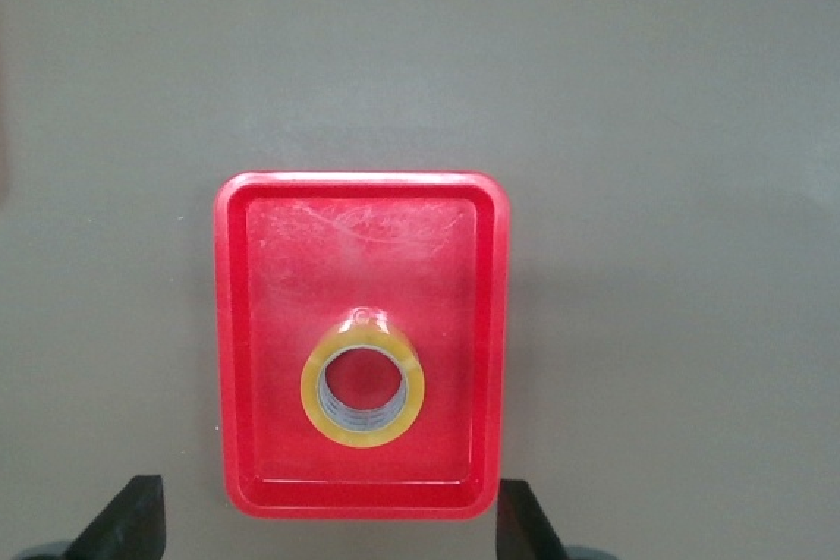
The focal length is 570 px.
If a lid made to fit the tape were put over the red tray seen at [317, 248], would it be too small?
yes
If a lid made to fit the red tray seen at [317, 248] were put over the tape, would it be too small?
no
